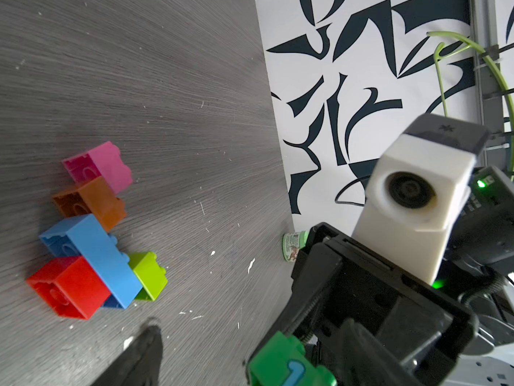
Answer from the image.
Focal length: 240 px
Is the pink lego brick located at (x=96, y=163) on the gripper's right or left side?
(A) left
(B) right
(A)
What's the approach distance from the fingertips to the blue brick located at (x=76, y=235)?
(A) 105 mm
(B) 59 mm
(C) 341 mm
(D) 190 mm
(B)
Please give the horizontal and the vertical move that line up the jaws with the blue brick located at (x=76, y=235).
(A) right by 103 mm; up by 5 mm
(B) left by 103 mm; up by 5 mm
(B)
Would moving the gripper 220 mm in its pointing direction leave it still before the pink lego brick located at (x=96, y=163)?
(A) Yes
(B) No
(B)
